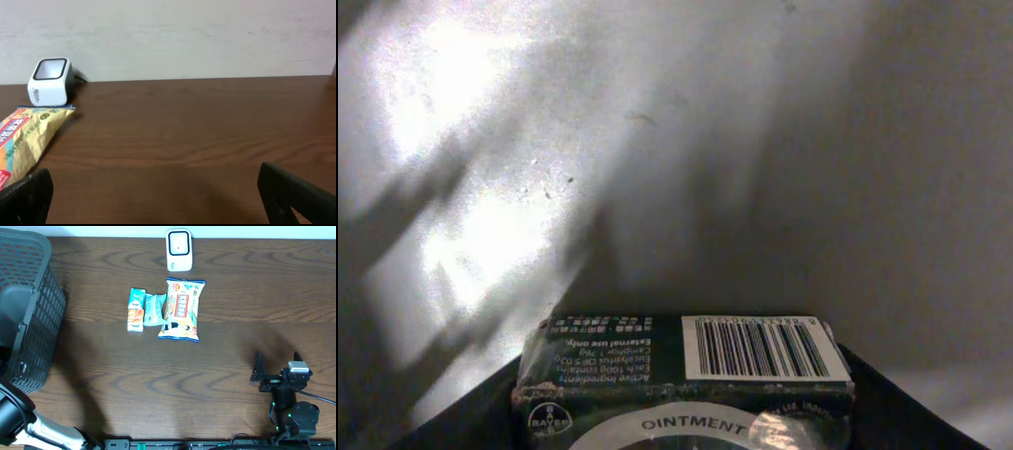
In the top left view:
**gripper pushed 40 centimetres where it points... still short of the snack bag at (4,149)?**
No

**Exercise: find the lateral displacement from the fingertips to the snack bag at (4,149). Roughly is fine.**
Just about 22 centimetres left.

